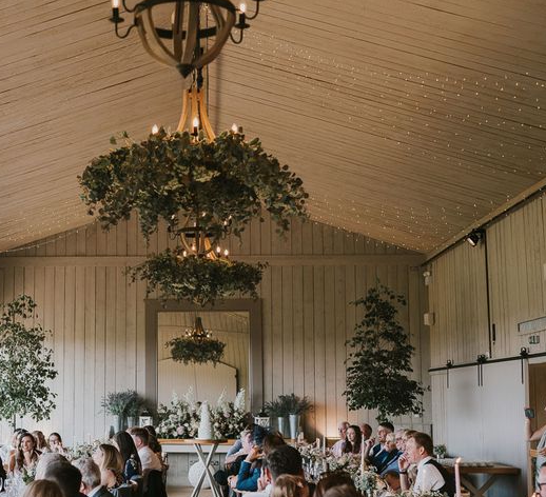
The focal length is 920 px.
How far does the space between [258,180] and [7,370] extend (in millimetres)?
9976

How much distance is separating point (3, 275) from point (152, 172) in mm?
12288

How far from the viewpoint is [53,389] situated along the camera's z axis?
16.4 m

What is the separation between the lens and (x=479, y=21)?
735 centimetres

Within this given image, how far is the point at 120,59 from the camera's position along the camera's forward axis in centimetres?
983

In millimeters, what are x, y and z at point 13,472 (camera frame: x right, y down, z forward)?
(-2710, 2335, 9475)

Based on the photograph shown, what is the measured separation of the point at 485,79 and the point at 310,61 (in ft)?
6.21

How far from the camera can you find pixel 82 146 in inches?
476

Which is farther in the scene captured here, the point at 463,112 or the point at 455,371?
the point at 455,371

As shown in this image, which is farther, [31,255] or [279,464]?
[31,255]

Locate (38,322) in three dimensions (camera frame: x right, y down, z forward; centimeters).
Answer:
(-425, 135, 1657)

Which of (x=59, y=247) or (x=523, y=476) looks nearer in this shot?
(x=523, y=476)

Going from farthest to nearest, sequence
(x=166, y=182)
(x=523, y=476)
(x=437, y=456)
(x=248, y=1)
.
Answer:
(x=437, y=456) → (x=523, y=476) → (x=248, y=1) → (x=166, y=182)

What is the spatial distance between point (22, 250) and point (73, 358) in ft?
7.28

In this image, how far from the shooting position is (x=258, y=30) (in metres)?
9.12

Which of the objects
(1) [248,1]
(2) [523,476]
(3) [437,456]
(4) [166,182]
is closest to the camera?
(4) [166,182]

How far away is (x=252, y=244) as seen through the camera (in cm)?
1707

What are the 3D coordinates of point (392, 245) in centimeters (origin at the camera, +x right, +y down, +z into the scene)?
(221, -5, 1706)

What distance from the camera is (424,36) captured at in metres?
7.88

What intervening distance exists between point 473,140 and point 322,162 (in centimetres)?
307

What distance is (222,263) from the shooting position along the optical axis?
25.0 ft

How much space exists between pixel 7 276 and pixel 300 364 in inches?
221

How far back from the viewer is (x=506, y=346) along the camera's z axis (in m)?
12.2
